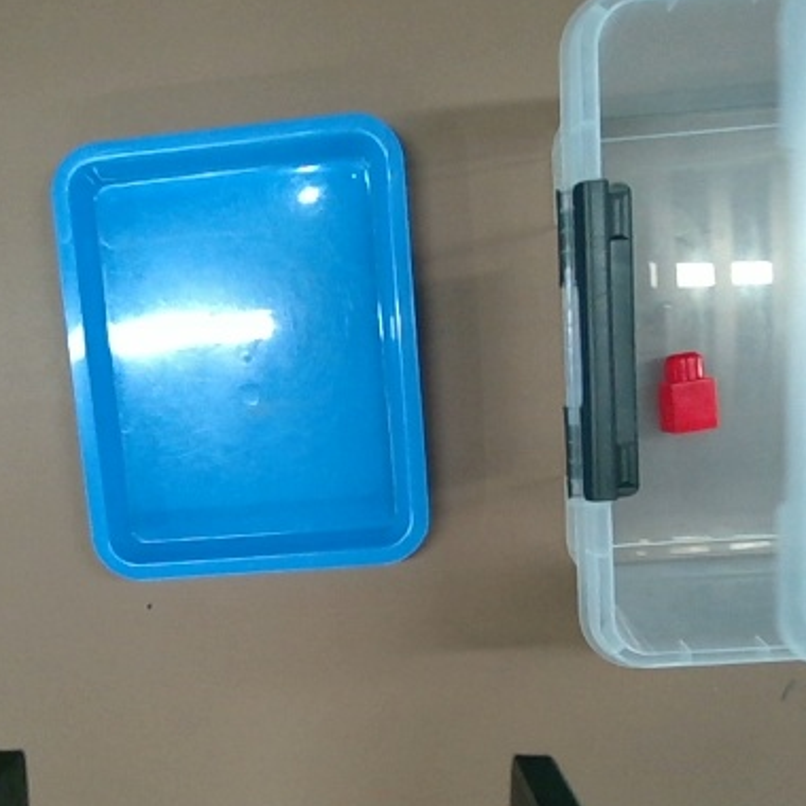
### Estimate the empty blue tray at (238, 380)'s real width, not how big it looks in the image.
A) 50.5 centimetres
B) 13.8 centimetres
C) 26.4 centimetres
C

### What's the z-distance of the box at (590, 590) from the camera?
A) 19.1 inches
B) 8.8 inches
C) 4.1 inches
A

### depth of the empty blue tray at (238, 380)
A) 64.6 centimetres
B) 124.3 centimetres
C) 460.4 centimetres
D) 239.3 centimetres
A

